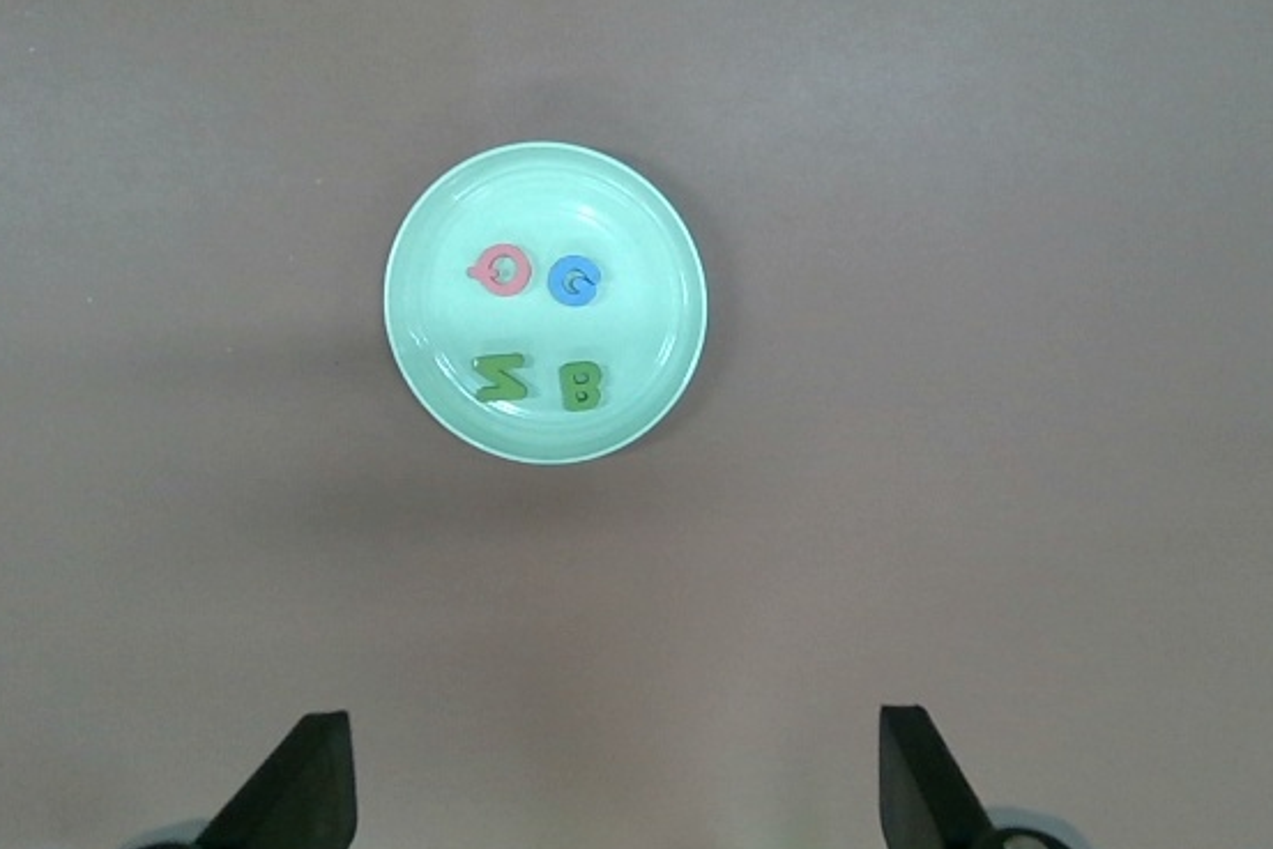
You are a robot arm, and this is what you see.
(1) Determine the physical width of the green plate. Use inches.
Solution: Roughly 7.8 in.
